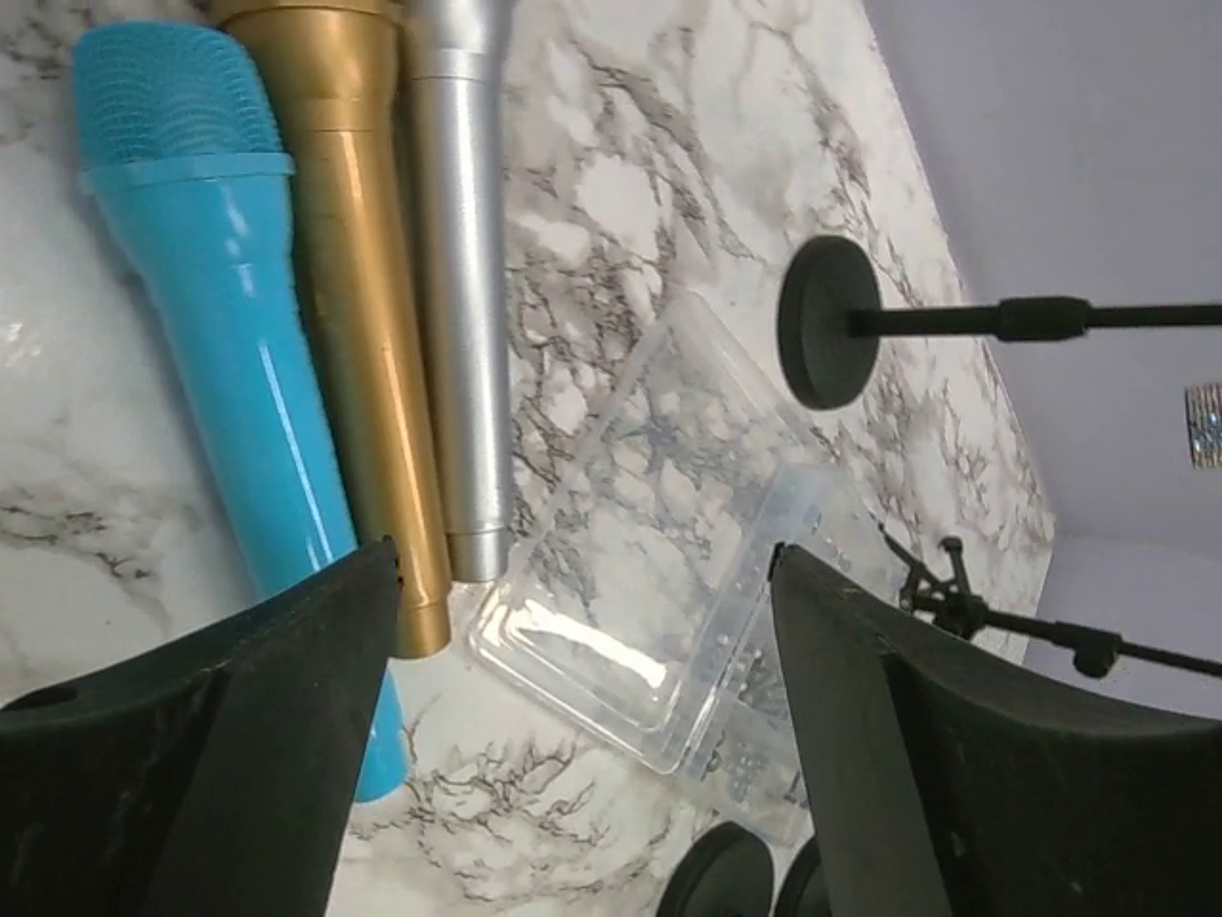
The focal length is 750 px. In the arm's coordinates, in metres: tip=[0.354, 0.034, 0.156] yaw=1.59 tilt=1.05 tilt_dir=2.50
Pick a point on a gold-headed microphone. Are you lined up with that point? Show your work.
Gold-headed microphone: at (325, 56)
Spot straight below the gripper: (330, 501)
Gap right in the image ≈ -0.001 m
Gap up in the image ≈ 0.124 m
Image right, in the arm's axes = (cos(yaw), sin(yaw)) = (cos(1.59), sin(1.59)) = (-0.019, 1.000)
Image up, in the arm's axes = (-sin(yaw), cos(yaw)) = (-1.000, -0.019)
Move = gap right * image right + gap up * image up = -0.001 * (-0.019, 1.000) + 0.124 * (-1.000, -0.019) = (-0.124, -0.003) m
New position = tip + move = (0.354, 0.034) + (-0.124, -0.003) = (0.230, 0.031) m
Length of the move = sqrt((-0.124)^2 + (-0.003)^2) = 0.124 m
Lined up (within 0.02 m)? 0.124 >= 0.02, so no
